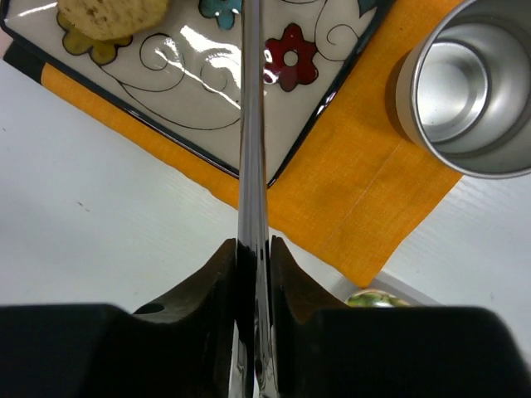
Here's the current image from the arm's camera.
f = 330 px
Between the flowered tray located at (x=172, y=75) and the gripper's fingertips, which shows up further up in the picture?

the flowered tray located at (x=172, y=75)

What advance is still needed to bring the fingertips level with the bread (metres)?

0.12 m

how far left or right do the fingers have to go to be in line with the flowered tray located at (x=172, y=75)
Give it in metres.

left: 0.06 m

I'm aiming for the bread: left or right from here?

left

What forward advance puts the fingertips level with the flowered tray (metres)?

0.12 m

